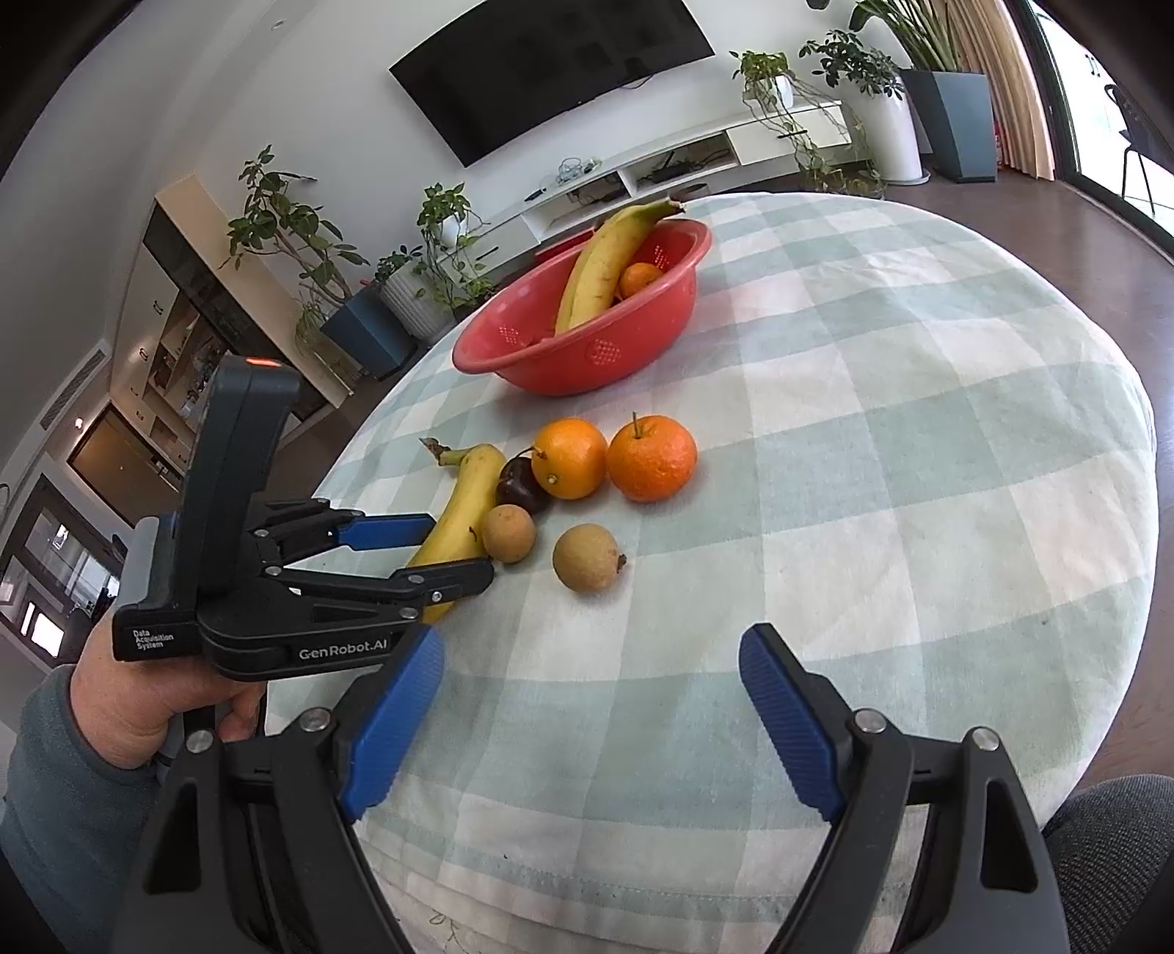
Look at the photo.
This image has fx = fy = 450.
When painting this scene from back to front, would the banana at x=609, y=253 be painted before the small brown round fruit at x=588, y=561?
Yes.
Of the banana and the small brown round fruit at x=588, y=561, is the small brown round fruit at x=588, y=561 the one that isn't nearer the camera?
No.
